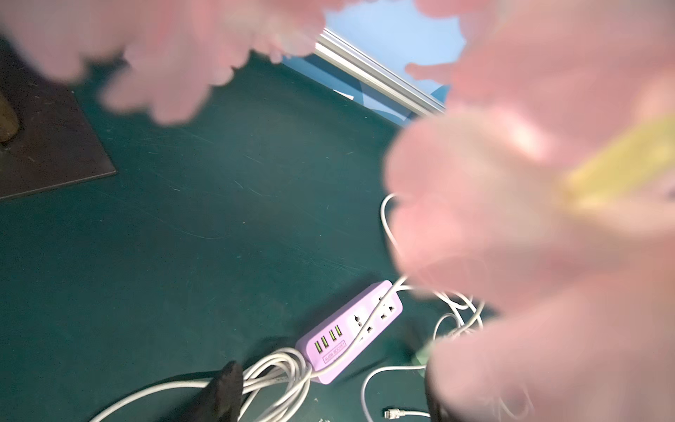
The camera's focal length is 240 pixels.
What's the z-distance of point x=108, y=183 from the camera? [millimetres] 235 mm
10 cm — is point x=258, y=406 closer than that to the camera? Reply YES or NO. NO
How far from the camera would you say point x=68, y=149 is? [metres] 0.226 m
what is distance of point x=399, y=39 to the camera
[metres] 0.409 m
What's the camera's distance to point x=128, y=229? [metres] 0.232 m
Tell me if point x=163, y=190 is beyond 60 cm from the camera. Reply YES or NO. NO
